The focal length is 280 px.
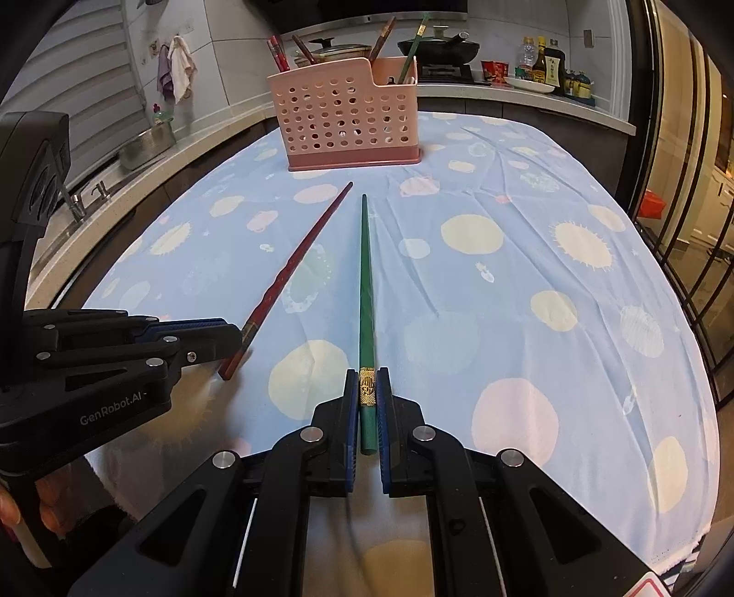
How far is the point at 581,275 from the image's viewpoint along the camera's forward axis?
170mm

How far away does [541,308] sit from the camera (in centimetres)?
15.6

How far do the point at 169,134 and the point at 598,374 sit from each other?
1.271 meters

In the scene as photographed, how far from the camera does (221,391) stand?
145 mm

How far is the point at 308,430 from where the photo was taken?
81 mm

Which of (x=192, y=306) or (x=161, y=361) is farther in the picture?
(x=192, y=306)

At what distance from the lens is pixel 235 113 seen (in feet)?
2.618

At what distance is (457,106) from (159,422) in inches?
38.59

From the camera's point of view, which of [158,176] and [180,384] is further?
[158,176]

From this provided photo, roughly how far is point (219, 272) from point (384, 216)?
0.152 metres

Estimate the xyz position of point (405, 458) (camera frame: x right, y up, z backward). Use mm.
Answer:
(11, -43, -73)

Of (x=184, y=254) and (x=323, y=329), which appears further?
(x=184, y=254)

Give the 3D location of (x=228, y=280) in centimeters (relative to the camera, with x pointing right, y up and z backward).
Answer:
(-11.5, 2.3, -21.2)

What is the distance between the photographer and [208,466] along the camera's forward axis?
6.0cm

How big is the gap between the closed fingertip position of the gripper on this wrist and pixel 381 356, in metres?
0.025

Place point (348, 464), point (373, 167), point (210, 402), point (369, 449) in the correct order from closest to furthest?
point (348, 464) < point (369, 449) < point (210, 402) < point (373, 167)

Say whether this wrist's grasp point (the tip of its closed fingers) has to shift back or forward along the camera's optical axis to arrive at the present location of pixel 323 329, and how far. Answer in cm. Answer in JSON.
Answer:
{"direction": "forward", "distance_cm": 3.8}

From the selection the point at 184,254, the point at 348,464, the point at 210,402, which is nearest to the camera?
the point at 348,464

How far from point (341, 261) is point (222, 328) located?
10.1 centimetres

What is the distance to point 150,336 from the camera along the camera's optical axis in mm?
104

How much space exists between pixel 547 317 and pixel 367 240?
5.56 inches

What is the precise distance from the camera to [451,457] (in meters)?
0.068

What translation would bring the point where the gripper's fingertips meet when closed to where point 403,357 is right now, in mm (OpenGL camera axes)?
(17, 11, -19)

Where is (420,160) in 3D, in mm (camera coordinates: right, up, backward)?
(67, 191, -327)

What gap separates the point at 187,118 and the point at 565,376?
1.359m

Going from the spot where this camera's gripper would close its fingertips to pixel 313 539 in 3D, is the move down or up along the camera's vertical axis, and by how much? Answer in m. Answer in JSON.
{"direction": "down", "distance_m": 0.062}

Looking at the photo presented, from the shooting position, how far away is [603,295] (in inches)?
6.11
